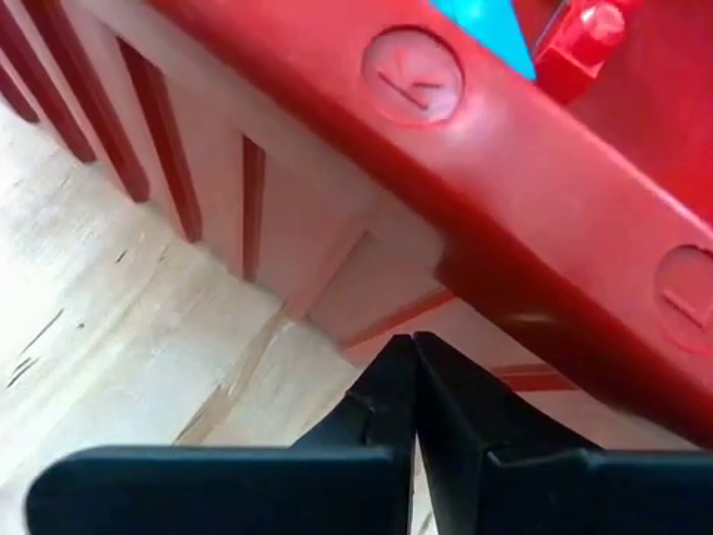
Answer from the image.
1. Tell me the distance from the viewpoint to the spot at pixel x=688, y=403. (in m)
It's about 0.062 metres away.
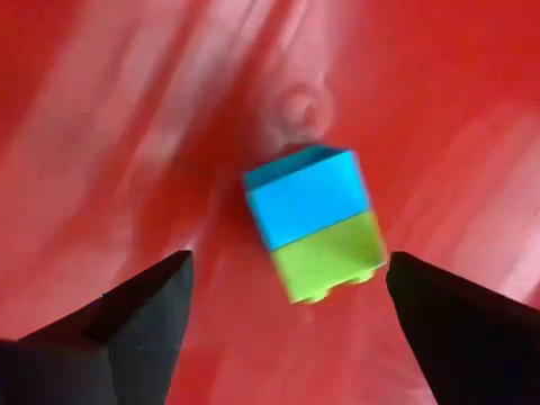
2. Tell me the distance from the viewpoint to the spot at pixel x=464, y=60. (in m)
It's about 0.139 metres away.
